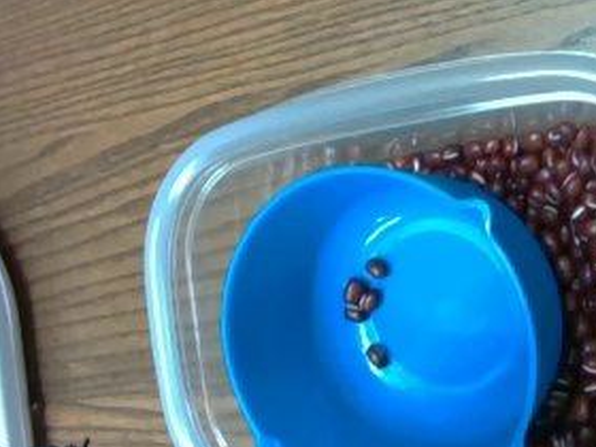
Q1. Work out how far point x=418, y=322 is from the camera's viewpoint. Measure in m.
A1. The depth is 0.206 m.

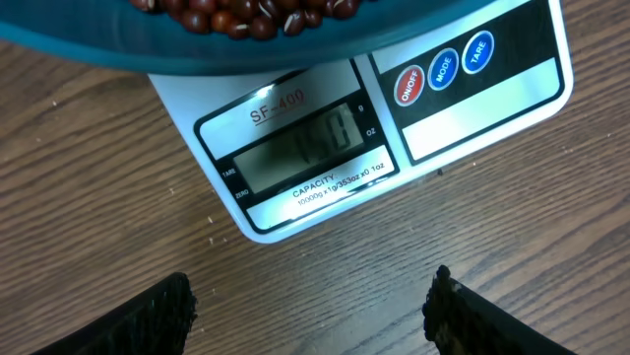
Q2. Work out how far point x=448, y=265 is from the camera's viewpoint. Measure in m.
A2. The depth is 0.162 m.

